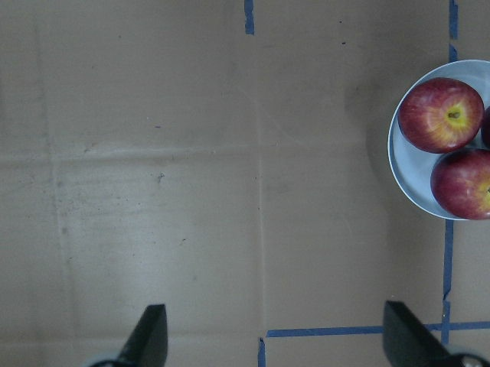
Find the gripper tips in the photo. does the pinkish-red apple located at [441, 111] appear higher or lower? Higher.
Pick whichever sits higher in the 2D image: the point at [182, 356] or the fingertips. The fingertips.
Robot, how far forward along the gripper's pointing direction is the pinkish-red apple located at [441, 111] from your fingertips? About 20.5 cm.
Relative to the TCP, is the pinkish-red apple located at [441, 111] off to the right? Yes.
